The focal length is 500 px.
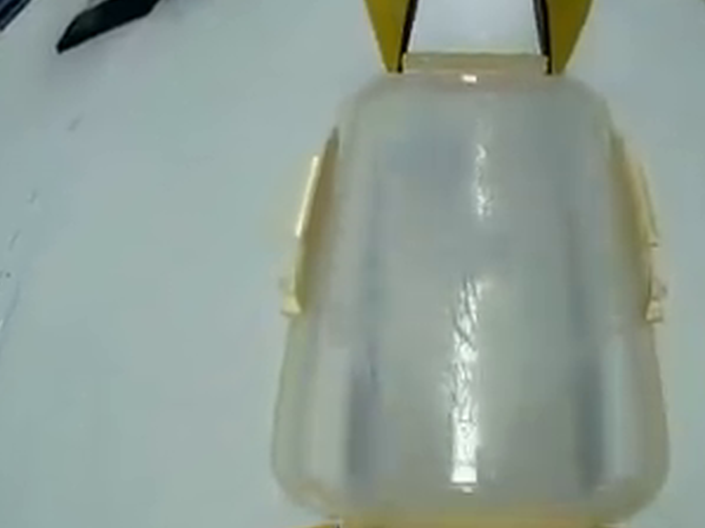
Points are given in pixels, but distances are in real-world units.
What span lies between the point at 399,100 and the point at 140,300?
18.7cm

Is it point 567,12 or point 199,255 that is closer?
point 567,12

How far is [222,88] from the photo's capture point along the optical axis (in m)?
0.376

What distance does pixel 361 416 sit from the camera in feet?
0.542

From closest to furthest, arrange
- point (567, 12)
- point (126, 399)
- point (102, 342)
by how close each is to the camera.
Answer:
point (567, 12) → point (126, 399) → point (102, 342)

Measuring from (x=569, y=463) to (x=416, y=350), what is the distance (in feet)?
0.218

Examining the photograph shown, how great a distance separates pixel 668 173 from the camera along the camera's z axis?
245mm

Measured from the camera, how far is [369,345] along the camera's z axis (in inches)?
7.04

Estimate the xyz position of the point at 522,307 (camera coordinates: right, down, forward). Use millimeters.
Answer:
(61, 16, 172)

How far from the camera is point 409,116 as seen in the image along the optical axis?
0.214 m

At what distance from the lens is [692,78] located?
0.930ft

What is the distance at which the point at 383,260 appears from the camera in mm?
193

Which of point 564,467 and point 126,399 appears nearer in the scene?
point 564,467

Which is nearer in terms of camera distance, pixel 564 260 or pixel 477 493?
pixel 477 493

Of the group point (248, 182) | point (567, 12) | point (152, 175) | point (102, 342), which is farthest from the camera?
point (152, 175)

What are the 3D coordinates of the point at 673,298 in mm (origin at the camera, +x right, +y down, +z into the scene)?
(155, 15, 207)

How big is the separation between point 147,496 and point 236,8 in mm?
444

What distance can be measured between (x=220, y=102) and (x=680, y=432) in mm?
371

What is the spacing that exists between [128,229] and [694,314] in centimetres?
34.3

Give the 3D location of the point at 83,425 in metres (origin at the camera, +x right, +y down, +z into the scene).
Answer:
(-0.161, 0.086, 0.248)

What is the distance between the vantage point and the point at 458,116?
0.210 meters

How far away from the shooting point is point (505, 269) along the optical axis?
0.595 ft

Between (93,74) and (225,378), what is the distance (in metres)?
0.424
